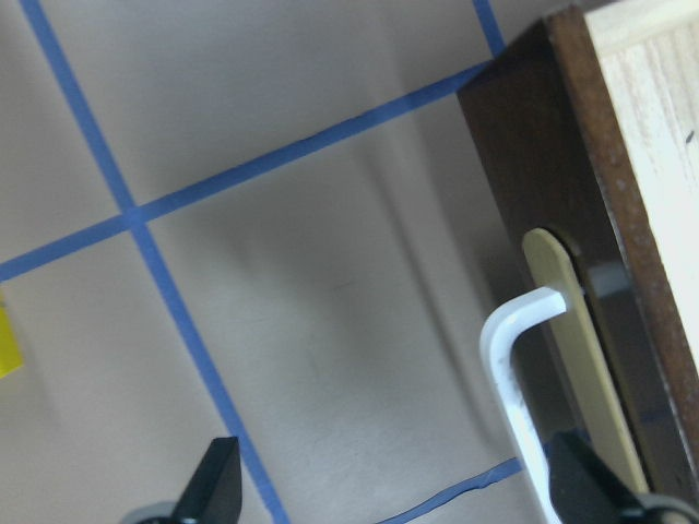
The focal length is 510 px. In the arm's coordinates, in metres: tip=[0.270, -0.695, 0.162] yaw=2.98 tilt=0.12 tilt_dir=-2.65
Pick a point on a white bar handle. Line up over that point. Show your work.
White bar handle: at (540, 305)
Going straight down, the gripper lands at: (351, 345)
Error right in the picture: about 0.054 m
Error up in the picture: about 0.042 m
Picture right, in the arm's axes = (cos(yaw), sin(yaw)) = (cos(2.98), sin(2.98)) = (-0.987, 0.161)
Picture up, in the arm's axes = (-sin(yaw), cos(yaw)) = (-0.161, -0.987)
Move = error right * picture right + error up * picture up = 0.054 * (-0.987, 0.161) + 0.042 * (-0.161, -0.987) = (-0.060, -0.033) m
New position = tip + move = (0.270, -0.695) + (-0.060, -0.033) = (0.210, -0.728) m
Distance to move = sqrt((-0.060)^2 + (-0.033)^2) = 0.068 m
Lined up already (within 0.02 m)? 0.068 >= 0.02, so no
